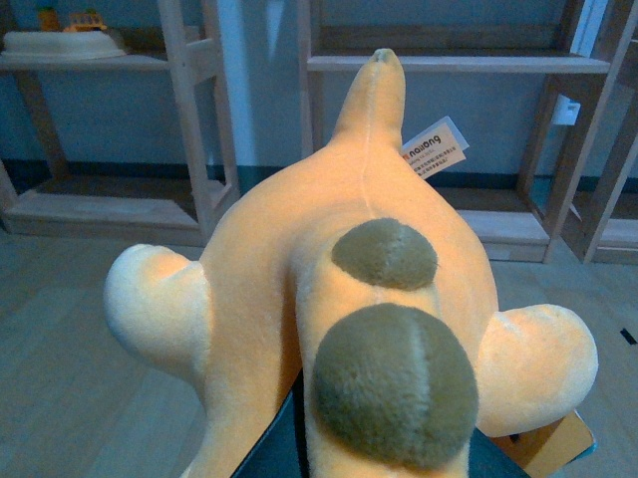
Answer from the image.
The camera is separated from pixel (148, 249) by 170 millimeters.
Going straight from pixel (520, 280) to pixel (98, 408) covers 917 millimeters.
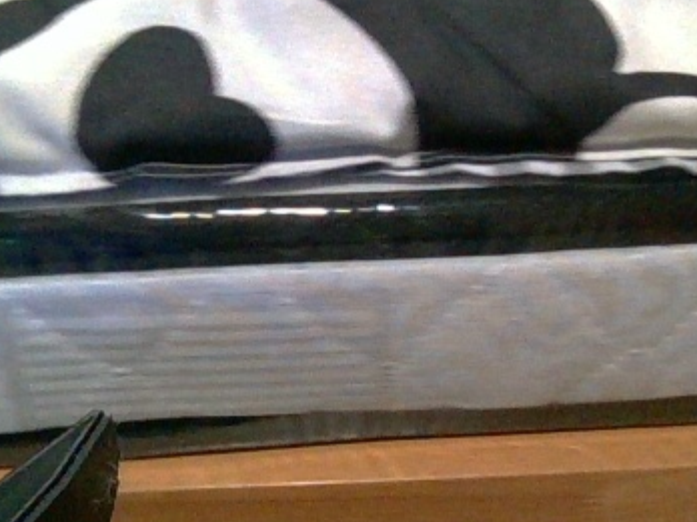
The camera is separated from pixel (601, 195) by 222 millimeters.
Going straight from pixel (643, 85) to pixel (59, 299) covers 173 millimeters.
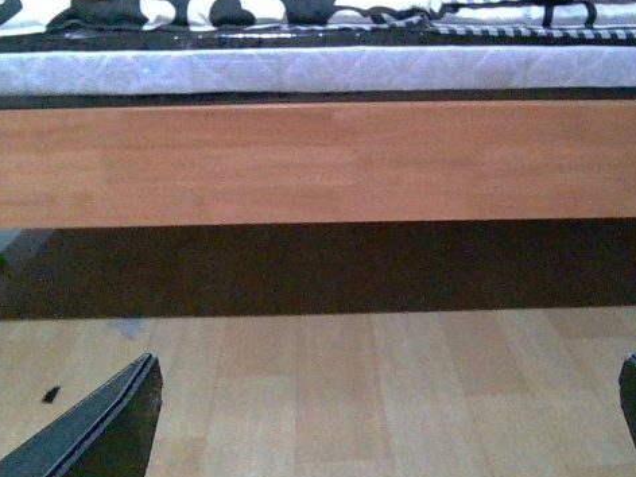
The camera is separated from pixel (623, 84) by 709 millimeters.
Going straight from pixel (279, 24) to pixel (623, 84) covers 473 millimeters.
